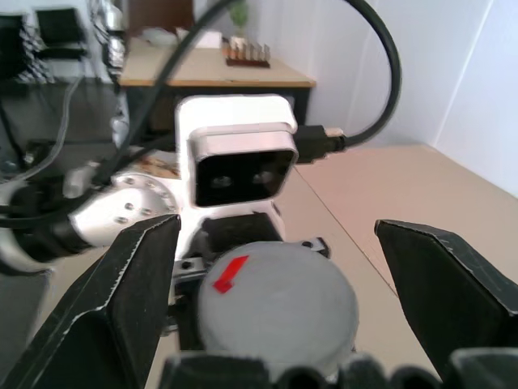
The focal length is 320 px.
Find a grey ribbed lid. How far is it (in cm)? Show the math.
Pixel: (288, 311)
Edges: (199, 310), (357, 310)
Size in pixels = 357 - 199 = 158 px
Physical size ≈ 4.9 cm
Distance from the camera = focal length × physical size / size in pixels = 320 × 4.9 / 158 = 9.9 cm
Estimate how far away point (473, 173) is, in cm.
72.1
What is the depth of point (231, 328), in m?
0.092
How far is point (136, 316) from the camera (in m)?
0.067
